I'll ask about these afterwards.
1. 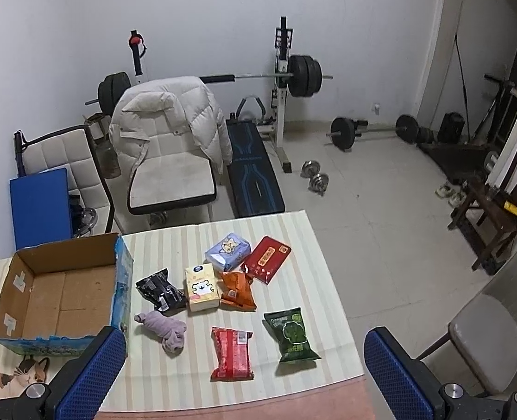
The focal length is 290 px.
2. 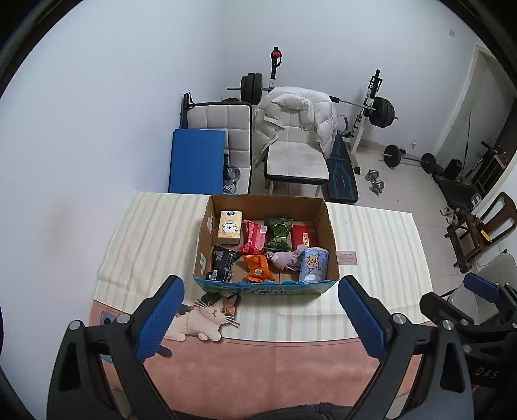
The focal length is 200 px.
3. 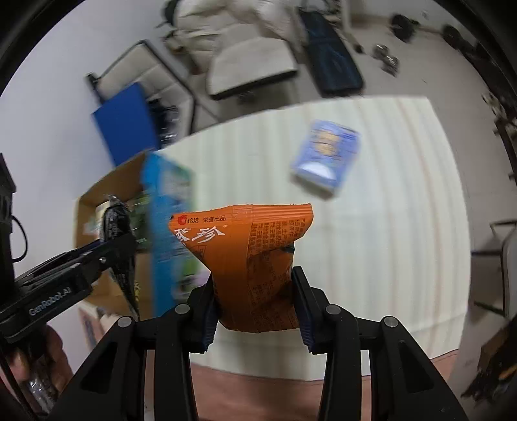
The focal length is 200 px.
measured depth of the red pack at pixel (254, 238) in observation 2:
56 cm
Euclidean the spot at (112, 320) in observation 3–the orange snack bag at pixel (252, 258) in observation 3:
59 cm
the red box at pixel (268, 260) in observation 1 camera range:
67 cm
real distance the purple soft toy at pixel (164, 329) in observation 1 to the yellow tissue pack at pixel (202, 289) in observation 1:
12 cm
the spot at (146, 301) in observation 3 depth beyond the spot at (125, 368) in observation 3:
30 cm
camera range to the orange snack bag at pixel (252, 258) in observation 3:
9 cm
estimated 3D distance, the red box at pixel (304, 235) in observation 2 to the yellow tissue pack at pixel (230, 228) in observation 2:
22 cm
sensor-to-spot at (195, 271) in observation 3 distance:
32 cm
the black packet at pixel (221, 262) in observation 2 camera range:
51 cm
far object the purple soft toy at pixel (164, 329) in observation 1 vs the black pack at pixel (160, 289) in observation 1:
the black pack
